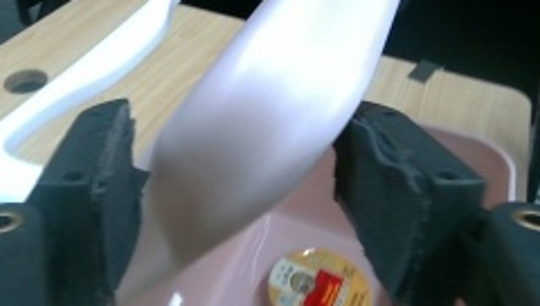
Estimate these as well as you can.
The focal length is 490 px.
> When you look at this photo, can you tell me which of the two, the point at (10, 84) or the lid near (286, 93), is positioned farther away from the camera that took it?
That would be the point at (10, 84).
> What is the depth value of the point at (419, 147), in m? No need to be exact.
Maybe 0.09 meters.
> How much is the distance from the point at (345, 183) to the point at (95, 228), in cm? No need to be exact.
I get 5 centimeters.
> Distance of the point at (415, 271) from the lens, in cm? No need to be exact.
8 centimeters or so.
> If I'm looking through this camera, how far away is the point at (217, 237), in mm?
Close to 110 millimeters.
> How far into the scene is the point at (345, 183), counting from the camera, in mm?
Roughly 107 millimeters.
